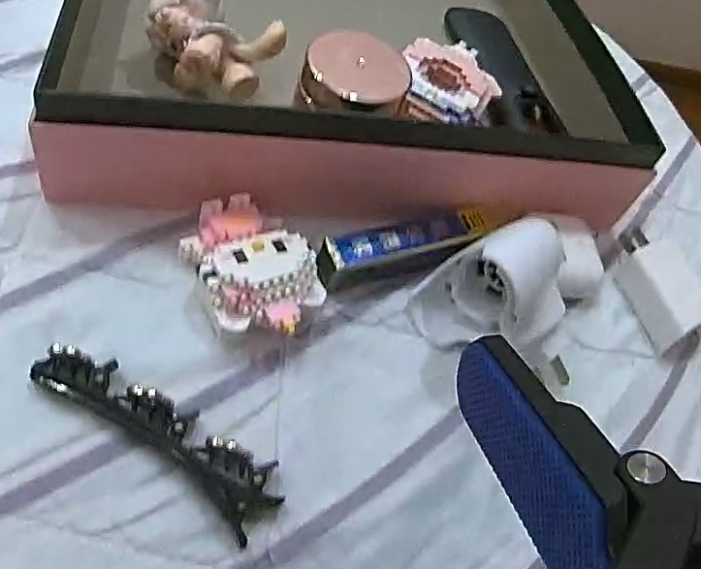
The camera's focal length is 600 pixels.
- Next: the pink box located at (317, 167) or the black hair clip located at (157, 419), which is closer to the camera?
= black hair clip
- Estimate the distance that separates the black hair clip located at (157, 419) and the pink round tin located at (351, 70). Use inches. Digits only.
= 5.9
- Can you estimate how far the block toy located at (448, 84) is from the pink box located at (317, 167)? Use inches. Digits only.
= 4.0
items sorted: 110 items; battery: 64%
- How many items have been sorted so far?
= 110 items
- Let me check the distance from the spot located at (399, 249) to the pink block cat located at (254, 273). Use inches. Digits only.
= 2.5
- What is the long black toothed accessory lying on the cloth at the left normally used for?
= It's used for clipping and holding hair in place.
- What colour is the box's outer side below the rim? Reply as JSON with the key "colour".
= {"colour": "pink"}
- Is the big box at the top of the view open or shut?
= It's open, with several items visible inside.
